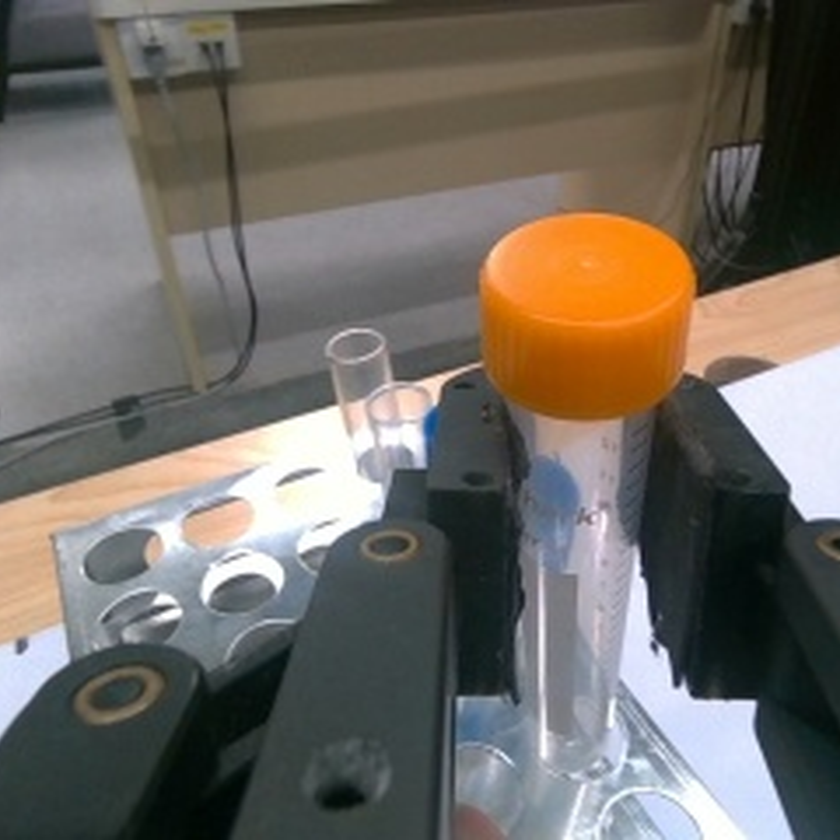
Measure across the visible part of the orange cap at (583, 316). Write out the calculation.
Actual size ≈ 2.3 cm
Opposite edges: (484, 316), (687, 316)
Size in pixels = 687 - 484 = 203 px
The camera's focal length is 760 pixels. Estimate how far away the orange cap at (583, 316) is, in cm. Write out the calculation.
Depth = focal length × actual size / size in pixels = 760 × 2.3 / 203 = 8.6 cm
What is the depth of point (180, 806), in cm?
5.5
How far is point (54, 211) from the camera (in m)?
2.34
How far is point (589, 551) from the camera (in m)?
0.10
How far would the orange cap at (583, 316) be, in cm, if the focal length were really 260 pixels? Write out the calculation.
Depth = focal length × actual size / size in pixels = 260 × 2.3 / 203 = 2.9 cm
